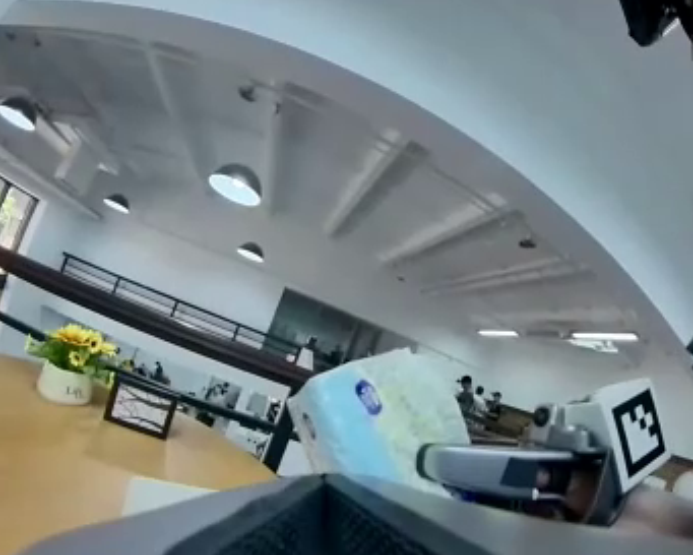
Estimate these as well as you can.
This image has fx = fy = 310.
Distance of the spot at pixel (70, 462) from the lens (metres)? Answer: 0.303
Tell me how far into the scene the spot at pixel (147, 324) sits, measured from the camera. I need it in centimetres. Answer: 78.8
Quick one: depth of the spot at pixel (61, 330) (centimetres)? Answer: 47.7
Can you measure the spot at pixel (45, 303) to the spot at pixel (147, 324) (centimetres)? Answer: 501.4
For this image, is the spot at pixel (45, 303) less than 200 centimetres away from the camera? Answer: nope
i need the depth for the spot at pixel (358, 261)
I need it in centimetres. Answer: 592.5
